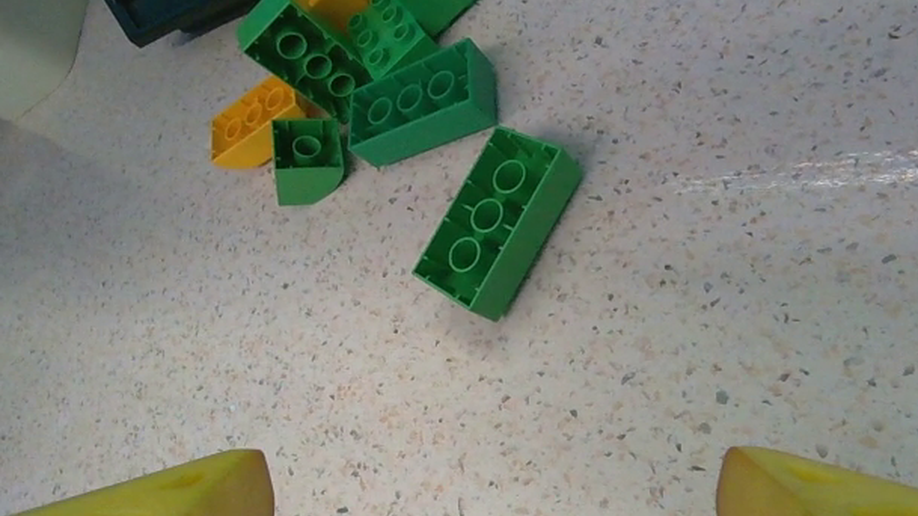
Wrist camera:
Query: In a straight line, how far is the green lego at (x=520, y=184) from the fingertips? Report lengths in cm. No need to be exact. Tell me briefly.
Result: 13 centimetres.
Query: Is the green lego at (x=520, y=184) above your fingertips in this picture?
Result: Yes.
